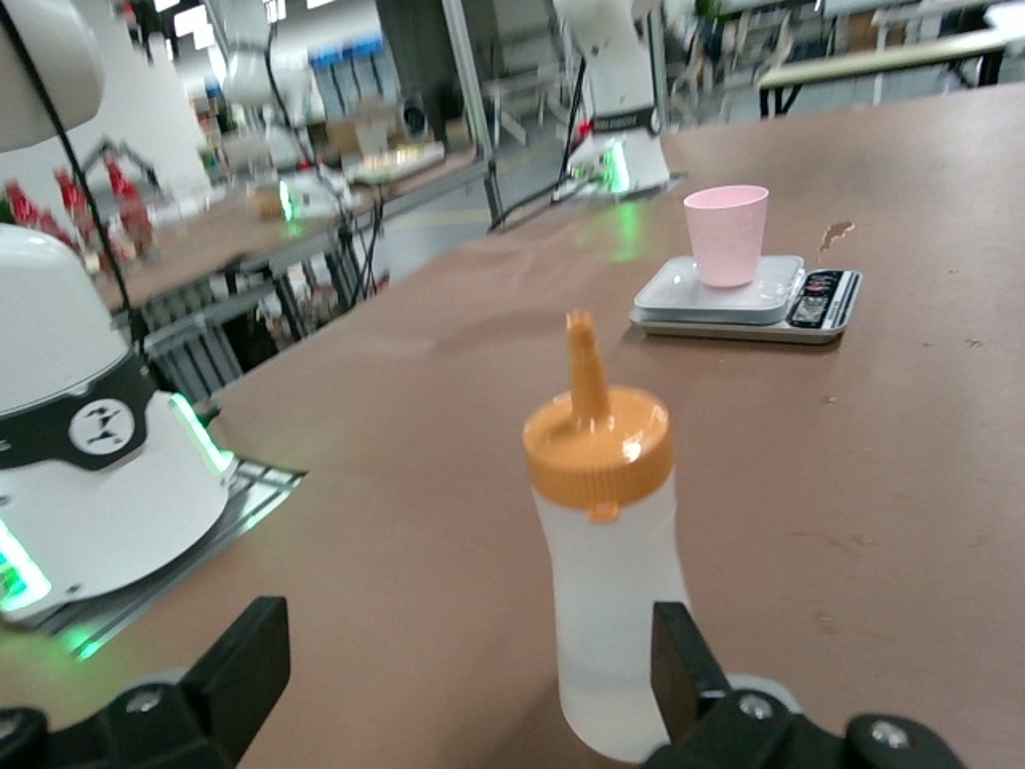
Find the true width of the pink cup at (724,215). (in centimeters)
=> Something like 6.7 centimeters.
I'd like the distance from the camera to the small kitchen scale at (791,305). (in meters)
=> Roughly 0.587 meters.
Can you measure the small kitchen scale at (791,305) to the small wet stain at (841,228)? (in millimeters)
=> They're about 305 millimeters apart.
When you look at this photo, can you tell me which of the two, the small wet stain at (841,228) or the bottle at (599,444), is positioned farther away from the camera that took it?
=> The small wet stain is deeper.
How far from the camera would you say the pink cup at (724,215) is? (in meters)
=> 0.566 meters or so.
